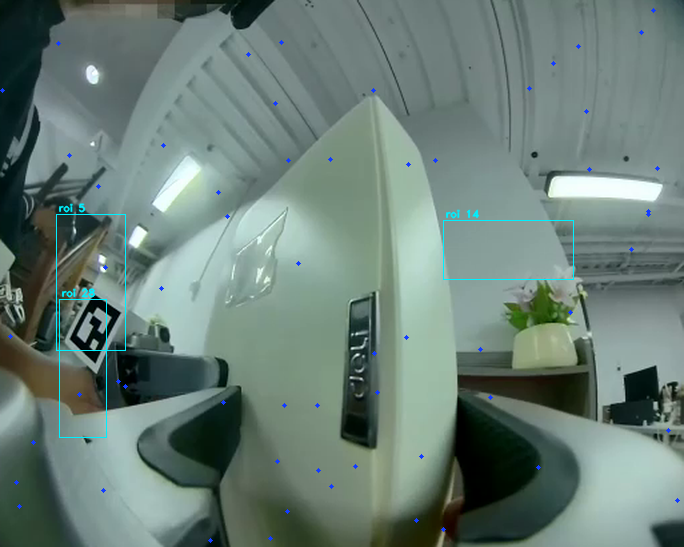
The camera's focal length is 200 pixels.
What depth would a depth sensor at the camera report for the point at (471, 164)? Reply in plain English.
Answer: The z-distance from the camera to the point at (471, 164) is 71cm.
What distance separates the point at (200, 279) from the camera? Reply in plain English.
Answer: The depth of the point at (200, 279) is 137cm.
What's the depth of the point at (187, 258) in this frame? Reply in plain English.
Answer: The point at (187, 258) appears at a camera distance of 187cm.
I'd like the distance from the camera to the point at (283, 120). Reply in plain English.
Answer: From the lens, the point at (283, 120) is about 138cm away.
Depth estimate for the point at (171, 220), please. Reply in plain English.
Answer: The z-distance from the camera to the point at (171, 220) is 261cm.
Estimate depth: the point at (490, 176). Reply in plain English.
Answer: The camera depth at the point at (490, 176) is 64cm.
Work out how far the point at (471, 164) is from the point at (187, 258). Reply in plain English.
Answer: Measured in 3D, the distance from the point at (471, 164) to the point at (187, 258) is 251cm.
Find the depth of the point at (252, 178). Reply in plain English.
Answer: The distance between the lens and the point at (252, 178) is 191cm.
